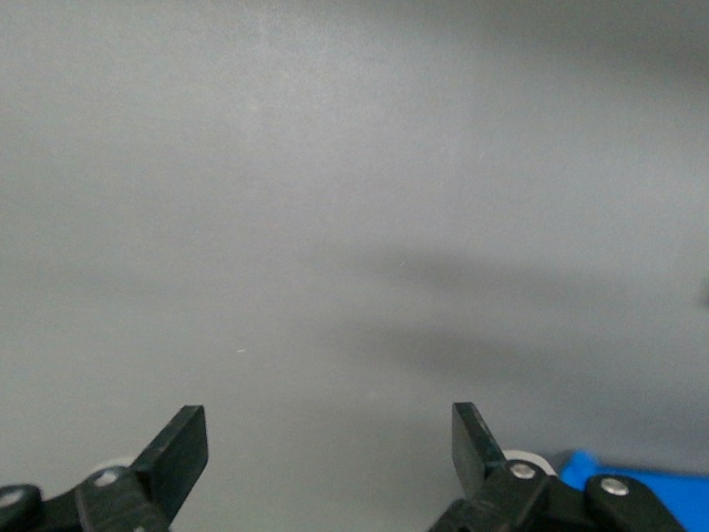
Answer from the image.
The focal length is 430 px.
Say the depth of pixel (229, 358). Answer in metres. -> ~0.50 metres
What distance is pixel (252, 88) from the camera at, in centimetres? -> ~42 centimetres
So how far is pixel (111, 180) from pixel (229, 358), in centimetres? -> ~23 centimetres
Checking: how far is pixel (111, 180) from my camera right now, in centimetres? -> ~45 centimetres
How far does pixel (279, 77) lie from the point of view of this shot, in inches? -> ~16 inches
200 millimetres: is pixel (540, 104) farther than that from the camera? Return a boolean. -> True
